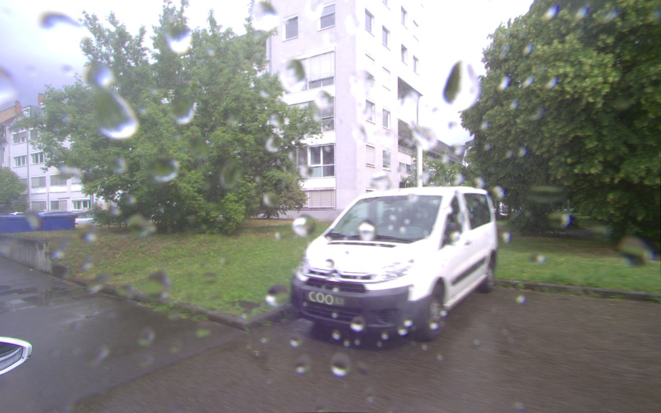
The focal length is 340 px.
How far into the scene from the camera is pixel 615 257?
392 inches

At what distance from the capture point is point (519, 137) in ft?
42.1

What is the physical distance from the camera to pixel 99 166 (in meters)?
11.6

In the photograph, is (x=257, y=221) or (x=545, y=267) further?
(x=257, y=221)

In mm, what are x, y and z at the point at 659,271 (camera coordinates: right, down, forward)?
(7365, 1264, 7579)

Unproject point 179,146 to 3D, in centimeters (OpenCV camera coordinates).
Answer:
(-407, -171, 910)

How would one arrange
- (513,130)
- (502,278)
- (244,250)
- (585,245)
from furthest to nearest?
(585,245)
(513,130)
(244,250)
(502,278)

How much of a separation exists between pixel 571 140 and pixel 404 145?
45545mm

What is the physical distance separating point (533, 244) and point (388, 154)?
14.3 meters

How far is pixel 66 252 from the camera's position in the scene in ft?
29.1

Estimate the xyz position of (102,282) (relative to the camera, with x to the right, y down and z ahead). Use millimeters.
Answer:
(-4805, 1407, 7096)

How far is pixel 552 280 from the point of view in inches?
257

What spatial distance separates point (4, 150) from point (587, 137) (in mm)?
68111

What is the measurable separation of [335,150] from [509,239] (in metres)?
12.0

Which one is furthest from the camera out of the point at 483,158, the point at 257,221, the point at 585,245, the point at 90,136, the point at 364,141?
the point at 364,141

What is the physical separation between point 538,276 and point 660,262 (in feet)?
16.8

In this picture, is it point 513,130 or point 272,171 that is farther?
point 513,130

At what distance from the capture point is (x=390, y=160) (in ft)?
88.3

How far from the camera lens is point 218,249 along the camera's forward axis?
31.0ft

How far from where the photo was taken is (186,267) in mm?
7787

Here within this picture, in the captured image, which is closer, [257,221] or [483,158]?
[257,221]

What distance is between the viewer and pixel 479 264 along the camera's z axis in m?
5.28

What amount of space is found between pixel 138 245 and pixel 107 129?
11.8 ft
